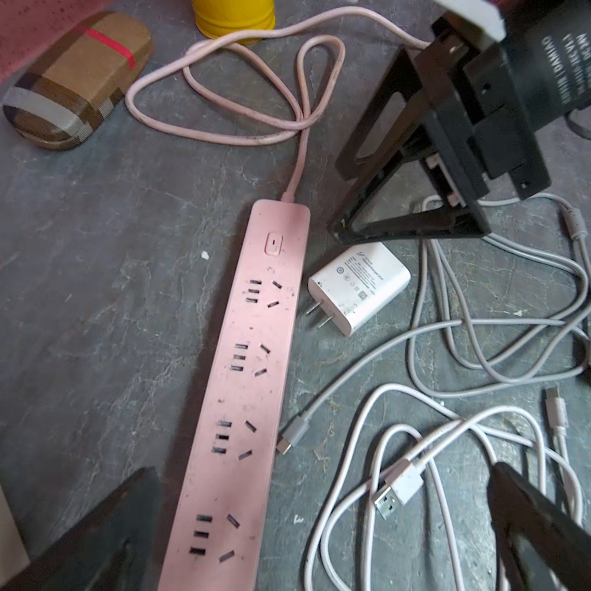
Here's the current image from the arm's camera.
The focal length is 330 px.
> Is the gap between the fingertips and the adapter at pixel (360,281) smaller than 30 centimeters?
yep
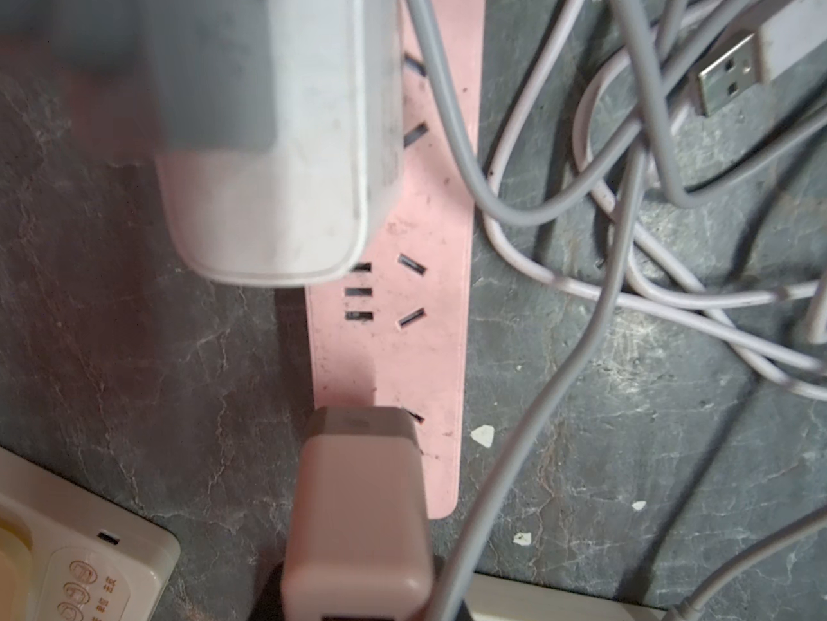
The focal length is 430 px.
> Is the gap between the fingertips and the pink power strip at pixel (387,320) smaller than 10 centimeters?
yep
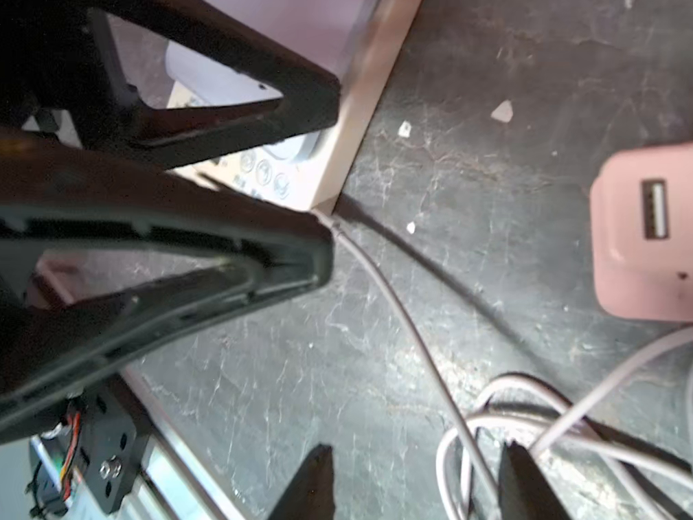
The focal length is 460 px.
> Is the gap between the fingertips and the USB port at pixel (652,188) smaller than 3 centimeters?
nope
